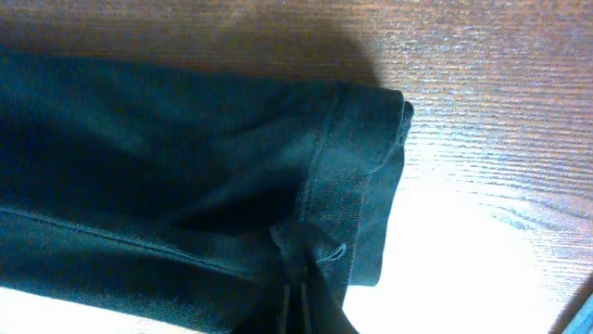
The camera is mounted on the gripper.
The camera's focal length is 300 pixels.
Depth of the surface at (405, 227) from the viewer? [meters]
0.163 m

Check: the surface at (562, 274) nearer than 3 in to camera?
no

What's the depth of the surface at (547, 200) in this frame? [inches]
6.0 in

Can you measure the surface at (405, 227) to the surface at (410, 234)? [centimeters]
0.5 cm

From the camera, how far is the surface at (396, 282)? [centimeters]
17.7 cm

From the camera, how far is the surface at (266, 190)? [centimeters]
14.5 cm

